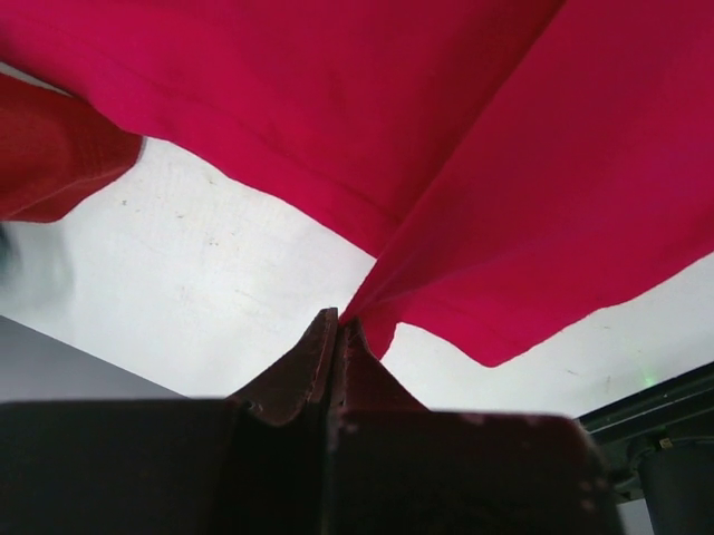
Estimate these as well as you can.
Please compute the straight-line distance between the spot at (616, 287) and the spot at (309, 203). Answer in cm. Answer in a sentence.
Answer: The vector from the spot at (616, 287) to the spot at (309, 203) has a length of 13.1cm.
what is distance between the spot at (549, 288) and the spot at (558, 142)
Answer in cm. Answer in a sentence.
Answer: The vector from the spot at (549, 288) to the spot at (558, 142) has a length of 6.8cm.
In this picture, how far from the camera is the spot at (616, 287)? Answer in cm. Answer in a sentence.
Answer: From where the picture was taken, the spot at (616, 287) is about 17.8cm away.
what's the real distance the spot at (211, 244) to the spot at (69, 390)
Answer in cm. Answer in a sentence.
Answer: The vector from the spot at (211, 244) to the spot at (69, 390) has a length of 25.0cm.
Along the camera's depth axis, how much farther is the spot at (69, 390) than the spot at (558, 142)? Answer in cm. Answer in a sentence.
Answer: The spot at (69, 390) sits deeper in the scene than the spot at (558, 142), by 22.8cm.
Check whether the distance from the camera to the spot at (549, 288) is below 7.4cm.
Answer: no
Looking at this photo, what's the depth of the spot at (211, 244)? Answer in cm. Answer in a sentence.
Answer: The camera is separated from the spot at (211, 244) by 22.3cm.
